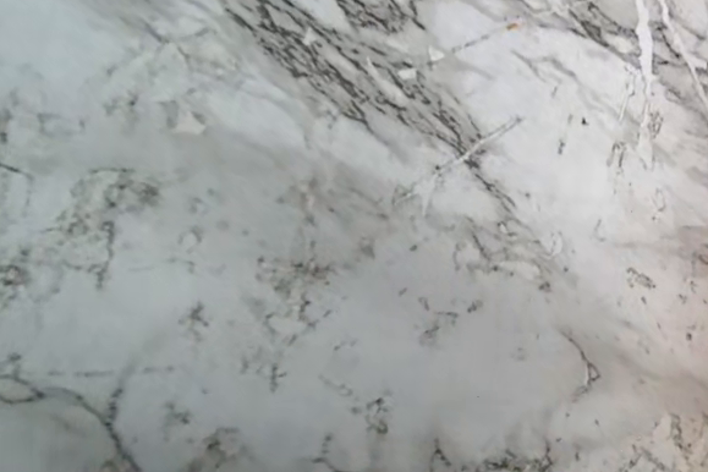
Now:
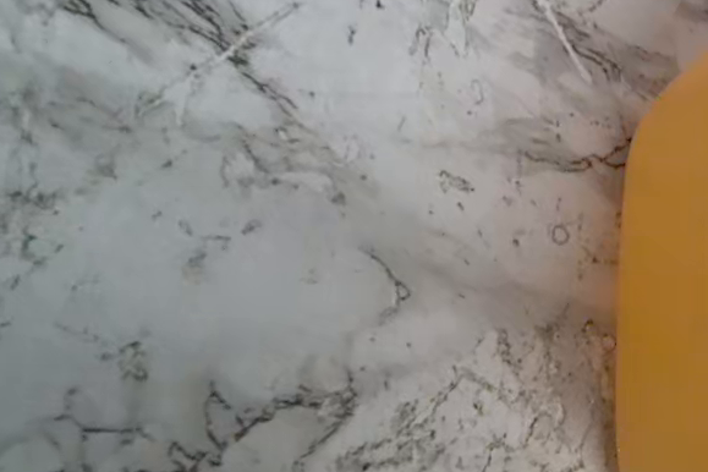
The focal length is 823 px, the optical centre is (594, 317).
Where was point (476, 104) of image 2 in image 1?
[659, 211]
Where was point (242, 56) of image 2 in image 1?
[475, 160]
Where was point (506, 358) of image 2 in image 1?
[678, 442]
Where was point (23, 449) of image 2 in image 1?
out of view
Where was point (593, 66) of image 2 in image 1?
out of view
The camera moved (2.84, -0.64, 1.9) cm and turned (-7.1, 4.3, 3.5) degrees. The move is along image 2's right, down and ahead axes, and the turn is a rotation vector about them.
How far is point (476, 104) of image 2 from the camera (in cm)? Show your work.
Same point in image 1: (659, 211)
Lens distortion: small, but non-square pixels can throw off triangulation
Depth by eye: about 20.9 cm
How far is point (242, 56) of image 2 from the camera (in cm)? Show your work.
Same point in image 1: (475, 160)
Lens distortion: small, but non-square pixels can throw off triangulation
Depth by eye: about 17.9 cm
